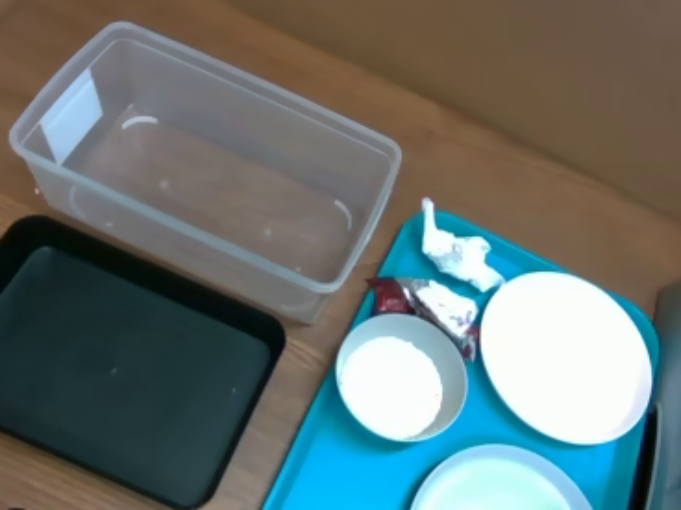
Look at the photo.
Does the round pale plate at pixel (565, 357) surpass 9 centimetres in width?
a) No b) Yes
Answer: b)
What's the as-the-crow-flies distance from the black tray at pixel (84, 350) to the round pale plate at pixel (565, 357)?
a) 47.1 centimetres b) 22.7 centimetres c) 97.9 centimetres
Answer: a)
